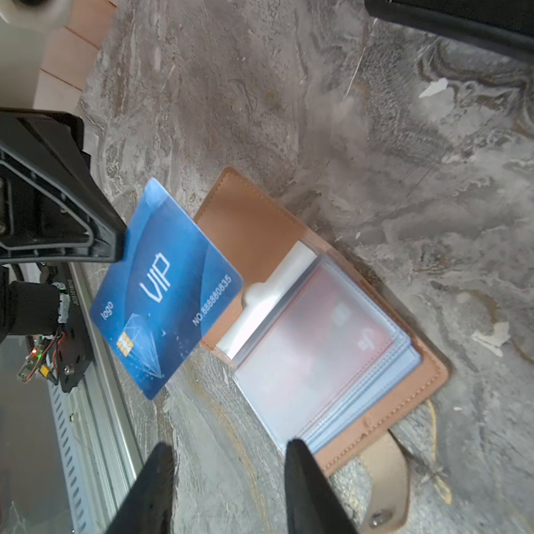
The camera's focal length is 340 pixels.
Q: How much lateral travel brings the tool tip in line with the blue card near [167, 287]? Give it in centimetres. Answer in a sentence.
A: To line the gripper up with the blue card near [167, 287], it needs to move 2.2 cm left.
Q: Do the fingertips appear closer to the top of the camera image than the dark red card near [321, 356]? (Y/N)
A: N.
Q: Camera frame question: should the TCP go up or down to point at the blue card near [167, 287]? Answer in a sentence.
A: In this camera frame, the fingers aim at the blue card near [167, 287] once they move up.
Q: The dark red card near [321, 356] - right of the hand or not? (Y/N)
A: Y.
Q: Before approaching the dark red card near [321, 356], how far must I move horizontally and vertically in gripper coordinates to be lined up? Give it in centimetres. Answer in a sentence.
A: To line the gripper up with the dark red card near [321, 356] in its own frame, it should move 5.4 cm right and 4.0 cm down.
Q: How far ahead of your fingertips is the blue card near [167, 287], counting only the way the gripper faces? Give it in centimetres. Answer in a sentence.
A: Counting only the direction the gripper points, the blue card near [167, 287] is ahead of the jaw tips by 6.0 cm.
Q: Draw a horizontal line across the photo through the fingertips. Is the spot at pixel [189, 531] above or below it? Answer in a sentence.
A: In the photo, the spot at pixel [189, 531] is below the fingertips.
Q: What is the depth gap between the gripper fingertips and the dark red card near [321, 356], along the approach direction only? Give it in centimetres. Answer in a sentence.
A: Ignoring sideways offset, the dark red card near [321, 356] is ahead of the fingertips along the gripper's axis by 8.5 cm.
